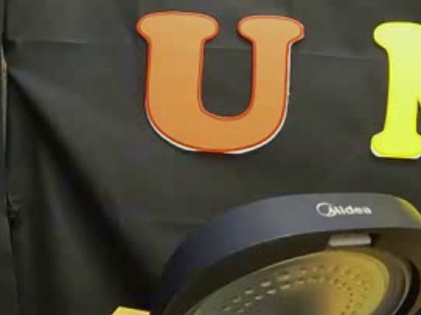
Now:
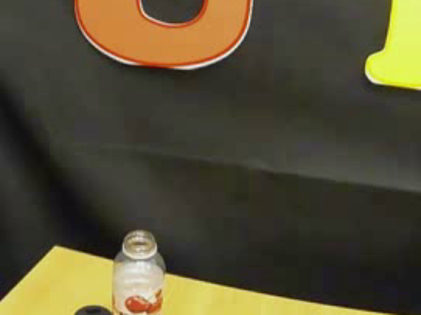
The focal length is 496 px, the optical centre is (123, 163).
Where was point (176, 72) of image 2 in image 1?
[227, 156]
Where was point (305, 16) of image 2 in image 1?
[325, 108]
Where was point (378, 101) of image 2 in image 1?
[381, 170]
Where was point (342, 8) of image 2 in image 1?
[352, 101]
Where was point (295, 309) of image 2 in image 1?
out of view
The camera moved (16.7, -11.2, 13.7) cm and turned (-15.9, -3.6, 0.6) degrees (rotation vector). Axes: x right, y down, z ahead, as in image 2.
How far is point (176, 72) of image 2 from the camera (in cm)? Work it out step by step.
Match in image 1: (227, 156)
Lens distortion: too large to triangulate
Depth ≈ 70.2 cm
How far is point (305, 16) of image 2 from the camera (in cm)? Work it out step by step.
Match in image 1: (325, 108)
Lens distortion: too large to triangulate
Depth ≈ 61.8 cm
